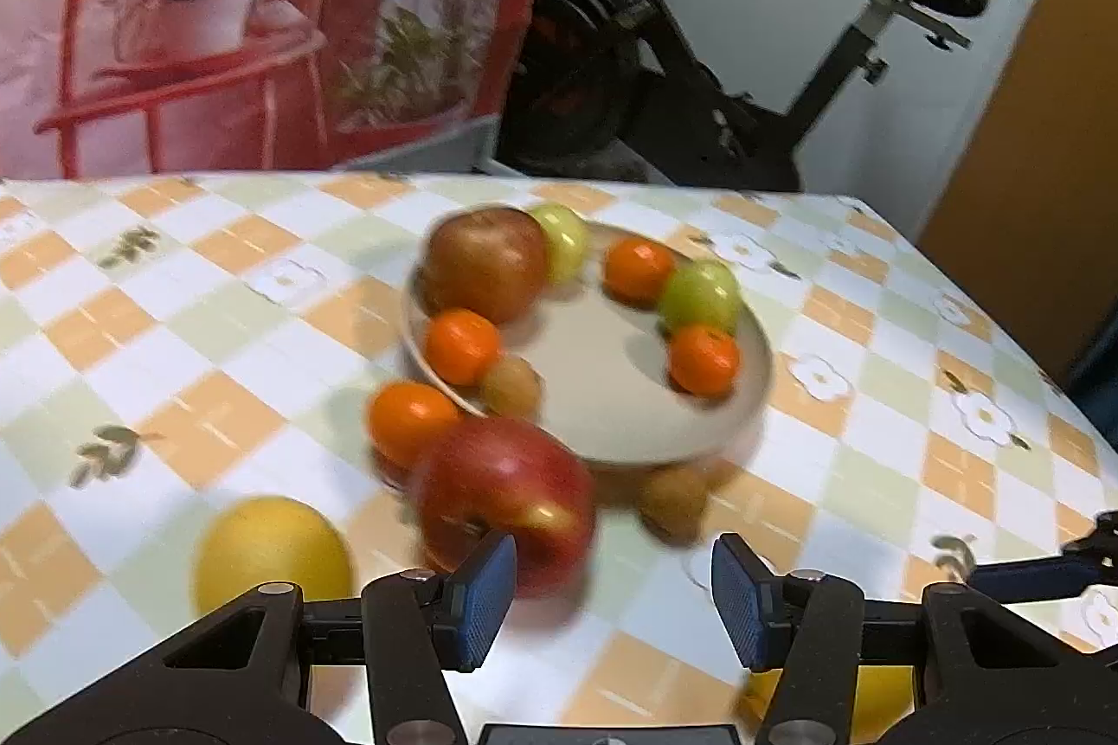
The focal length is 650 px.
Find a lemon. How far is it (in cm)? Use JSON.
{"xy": [272, 558], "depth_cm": 16.3}
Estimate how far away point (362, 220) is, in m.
0.394
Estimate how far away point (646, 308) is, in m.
0.384
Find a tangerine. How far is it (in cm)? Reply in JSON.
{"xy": [408, 420], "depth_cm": 24.8}
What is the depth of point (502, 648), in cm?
22.0
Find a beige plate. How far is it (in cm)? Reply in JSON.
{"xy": [616, 428], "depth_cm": 30.8}
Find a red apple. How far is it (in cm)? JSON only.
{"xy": [505, 497], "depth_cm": 20.2}
